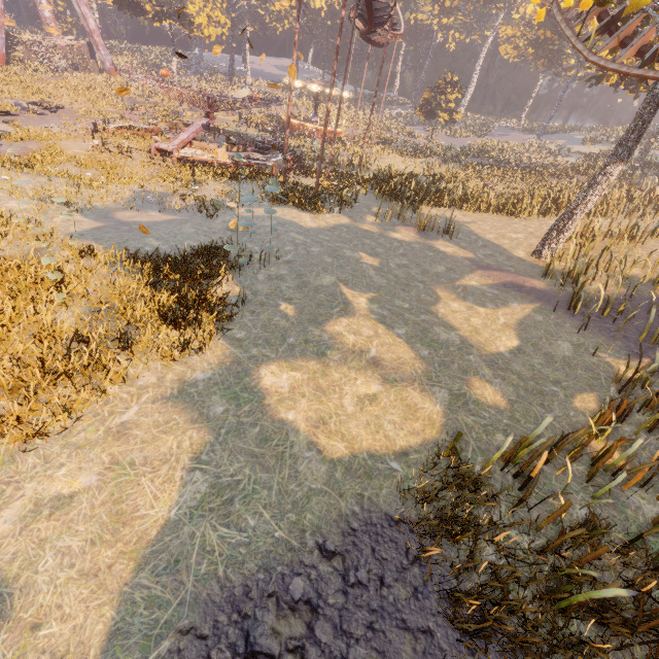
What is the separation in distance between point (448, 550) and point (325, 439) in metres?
2.36

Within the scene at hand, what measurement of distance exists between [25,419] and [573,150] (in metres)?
55.1

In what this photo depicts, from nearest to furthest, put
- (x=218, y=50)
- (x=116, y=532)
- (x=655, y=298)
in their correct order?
(x=116, y=532) → (x=218, y=50) → (x=655, y=298)

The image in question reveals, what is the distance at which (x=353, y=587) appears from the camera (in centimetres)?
408

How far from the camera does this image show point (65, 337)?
244 inches

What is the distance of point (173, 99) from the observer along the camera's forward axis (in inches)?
1732

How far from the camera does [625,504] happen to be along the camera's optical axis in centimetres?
570

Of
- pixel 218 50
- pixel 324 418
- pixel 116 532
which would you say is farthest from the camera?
pixel 218 50

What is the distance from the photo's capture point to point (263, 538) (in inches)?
170

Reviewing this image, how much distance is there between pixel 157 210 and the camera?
13.5 meters

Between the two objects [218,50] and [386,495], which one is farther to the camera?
[218,50]

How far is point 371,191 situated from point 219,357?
17124 mm

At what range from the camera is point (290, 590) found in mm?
3943

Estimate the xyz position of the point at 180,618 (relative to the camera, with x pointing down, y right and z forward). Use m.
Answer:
(3.14, -1.62, 3.58)

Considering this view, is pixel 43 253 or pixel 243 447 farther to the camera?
pixel 43 253

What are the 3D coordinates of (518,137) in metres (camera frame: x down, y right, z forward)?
(-30.11, 29.62, 51.66)

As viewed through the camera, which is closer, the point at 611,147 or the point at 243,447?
the point at 243,447

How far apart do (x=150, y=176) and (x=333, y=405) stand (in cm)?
1738

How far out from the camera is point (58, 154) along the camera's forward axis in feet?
56.5

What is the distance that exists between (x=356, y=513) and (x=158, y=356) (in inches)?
184

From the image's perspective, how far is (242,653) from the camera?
136 inches

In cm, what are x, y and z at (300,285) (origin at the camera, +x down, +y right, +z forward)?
(-128, -86, 965)

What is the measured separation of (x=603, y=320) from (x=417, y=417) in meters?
8.14
